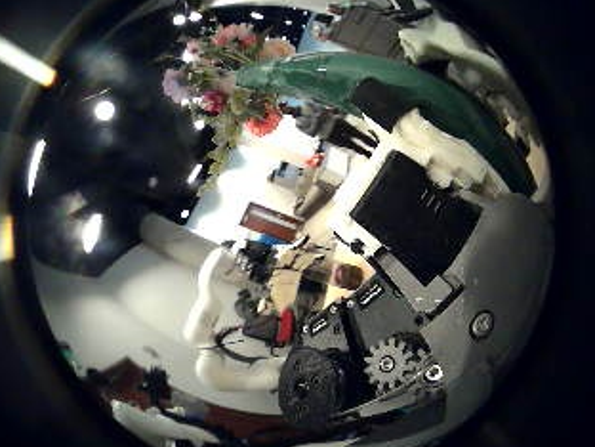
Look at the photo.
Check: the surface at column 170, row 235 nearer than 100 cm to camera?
no
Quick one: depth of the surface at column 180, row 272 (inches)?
78.5 in
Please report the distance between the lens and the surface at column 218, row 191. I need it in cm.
402.7 cm
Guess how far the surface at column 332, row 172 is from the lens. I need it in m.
2.830 m
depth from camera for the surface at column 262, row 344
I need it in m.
1.747 m
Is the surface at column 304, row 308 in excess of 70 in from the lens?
yes
